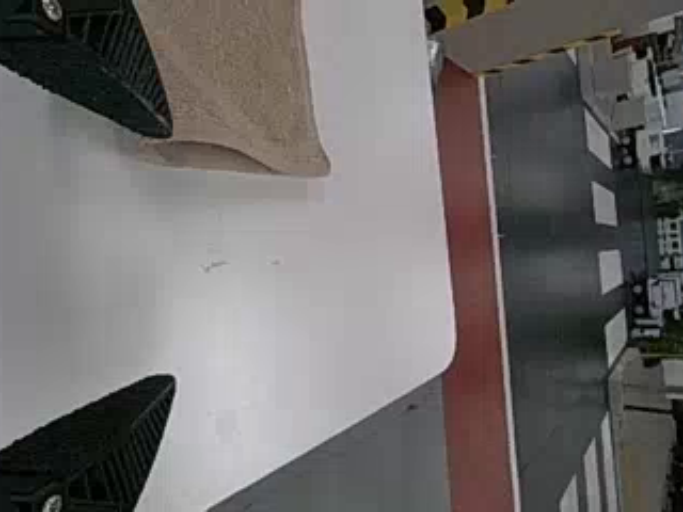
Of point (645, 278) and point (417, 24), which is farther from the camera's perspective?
point (645, 278)

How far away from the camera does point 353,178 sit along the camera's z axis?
40.5cm

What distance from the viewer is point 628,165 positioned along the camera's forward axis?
873.3 centimetres

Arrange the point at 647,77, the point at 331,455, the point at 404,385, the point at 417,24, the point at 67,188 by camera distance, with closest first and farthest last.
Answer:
the point at 67,188 → the point at 404,385 → the point at 417,24 → the point at 331,455 → the point at 647,77

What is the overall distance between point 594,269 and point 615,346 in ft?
5.175

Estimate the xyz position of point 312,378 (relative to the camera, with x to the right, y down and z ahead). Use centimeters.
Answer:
(-2.1, 9.1, 34.3)

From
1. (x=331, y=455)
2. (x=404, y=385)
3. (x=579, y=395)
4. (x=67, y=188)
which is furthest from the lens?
(x=579, y=395)

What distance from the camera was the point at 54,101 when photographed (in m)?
0.223

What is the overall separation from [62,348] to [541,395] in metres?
3.770

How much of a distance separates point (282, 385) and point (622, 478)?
7.041m

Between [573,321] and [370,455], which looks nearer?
[370,455]

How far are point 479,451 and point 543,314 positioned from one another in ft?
5.303

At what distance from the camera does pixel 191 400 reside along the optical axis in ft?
0.867

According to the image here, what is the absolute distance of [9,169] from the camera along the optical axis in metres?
0.206

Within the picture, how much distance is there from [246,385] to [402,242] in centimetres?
22.4

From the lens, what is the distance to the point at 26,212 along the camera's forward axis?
21.0 cm

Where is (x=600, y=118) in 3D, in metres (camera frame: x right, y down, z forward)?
(3.921, -2.082, 6.803)

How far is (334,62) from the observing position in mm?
397

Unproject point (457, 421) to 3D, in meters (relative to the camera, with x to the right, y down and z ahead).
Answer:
(0.587, 0.833, 2.309)

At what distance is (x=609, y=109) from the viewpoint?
6961mm

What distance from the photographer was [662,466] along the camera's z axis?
8.986 metres

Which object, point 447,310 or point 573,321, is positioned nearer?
point 447,310

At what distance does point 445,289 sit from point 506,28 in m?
2.184
